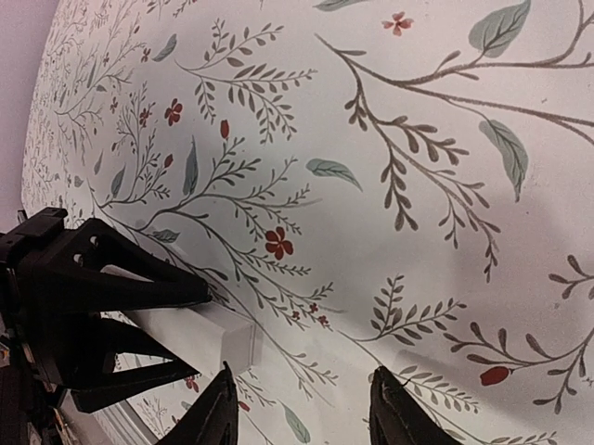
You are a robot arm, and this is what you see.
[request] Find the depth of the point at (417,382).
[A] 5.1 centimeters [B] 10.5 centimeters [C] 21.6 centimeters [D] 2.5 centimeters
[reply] [B] 10.5 centimeters
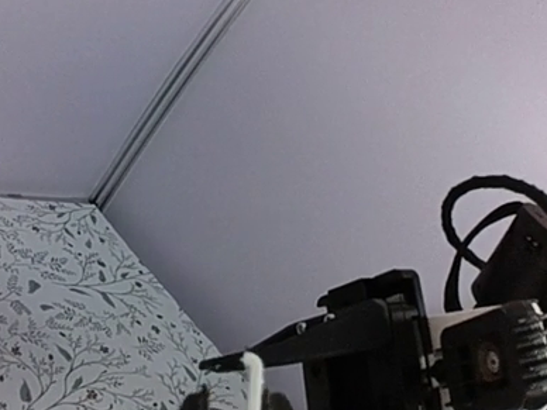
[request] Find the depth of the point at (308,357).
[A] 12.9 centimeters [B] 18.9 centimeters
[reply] [B] 18.9 centimeters
